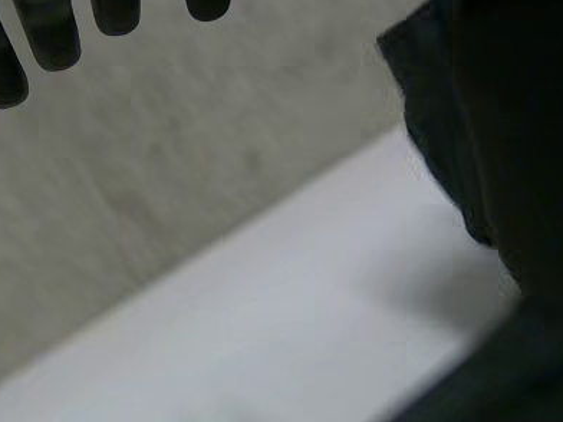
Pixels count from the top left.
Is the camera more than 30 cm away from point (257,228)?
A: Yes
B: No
A
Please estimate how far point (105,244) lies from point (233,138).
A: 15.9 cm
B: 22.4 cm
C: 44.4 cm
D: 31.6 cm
B
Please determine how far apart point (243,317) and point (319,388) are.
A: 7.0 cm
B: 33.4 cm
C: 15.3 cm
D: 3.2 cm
C
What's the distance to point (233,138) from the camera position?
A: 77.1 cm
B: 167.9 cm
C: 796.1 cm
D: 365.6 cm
A
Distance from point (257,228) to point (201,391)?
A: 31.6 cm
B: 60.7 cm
A
